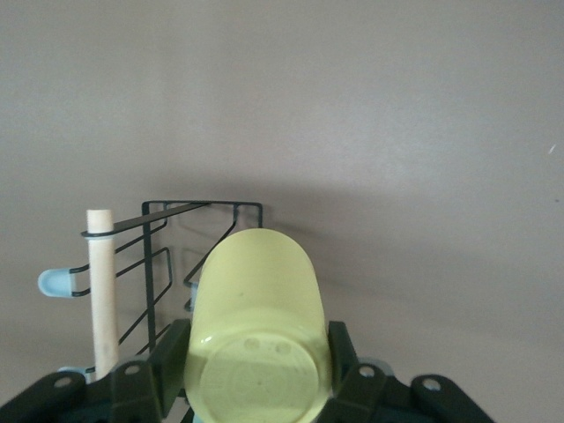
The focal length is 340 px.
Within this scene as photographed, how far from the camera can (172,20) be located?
0.347 meters

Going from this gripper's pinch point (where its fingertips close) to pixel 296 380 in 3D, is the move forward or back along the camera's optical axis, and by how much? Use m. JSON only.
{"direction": "back", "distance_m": 0.039}

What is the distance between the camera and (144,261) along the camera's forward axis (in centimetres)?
38.0

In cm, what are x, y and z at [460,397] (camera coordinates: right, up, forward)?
(5.2, -5.4, 9.9)

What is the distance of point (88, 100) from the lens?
371 millimetres

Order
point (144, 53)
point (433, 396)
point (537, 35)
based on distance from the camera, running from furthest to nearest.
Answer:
point (144, 53)
point (537, 35)
point (433, 396)

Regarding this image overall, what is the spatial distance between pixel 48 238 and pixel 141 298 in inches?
5.27

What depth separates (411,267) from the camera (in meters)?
0.348

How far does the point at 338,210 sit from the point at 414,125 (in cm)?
11.0

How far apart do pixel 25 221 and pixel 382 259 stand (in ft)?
1.350

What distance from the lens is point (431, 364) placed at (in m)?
0.358

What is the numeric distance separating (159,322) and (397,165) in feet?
1.031

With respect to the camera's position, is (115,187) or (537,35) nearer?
(537,35)

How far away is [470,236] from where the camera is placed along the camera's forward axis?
336 mm

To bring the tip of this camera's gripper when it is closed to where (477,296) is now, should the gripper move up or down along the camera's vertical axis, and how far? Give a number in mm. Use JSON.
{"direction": "down", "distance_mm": 25}

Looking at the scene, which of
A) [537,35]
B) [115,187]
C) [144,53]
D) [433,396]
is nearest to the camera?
[433,396]

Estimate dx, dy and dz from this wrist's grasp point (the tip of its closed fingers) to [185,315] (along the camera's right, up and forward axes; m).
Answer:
(-0.102, -0.058, 0.224)

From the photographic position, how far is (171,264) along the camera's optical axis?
0.382 meters

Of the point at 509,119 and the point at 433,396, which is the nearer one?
the point at 433,396

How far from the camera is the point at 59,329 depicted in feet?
1.357

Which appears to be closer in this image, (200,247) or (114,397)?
(114,397)

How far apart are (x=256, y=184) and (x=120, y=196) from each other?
6.15 inches

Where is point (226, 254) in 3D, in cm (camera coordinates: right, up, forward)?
(-2.9, -2.1, 17.1)

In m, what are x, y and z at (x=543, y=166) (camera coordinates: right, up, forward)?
(0.244, 0.044, 0.318)

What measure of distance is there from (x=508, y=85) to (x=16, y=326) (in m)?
0.611

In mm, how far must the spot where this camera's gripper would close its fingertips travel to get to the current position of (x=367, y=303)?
221

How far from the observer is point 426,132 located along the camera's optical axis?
0.329 meters
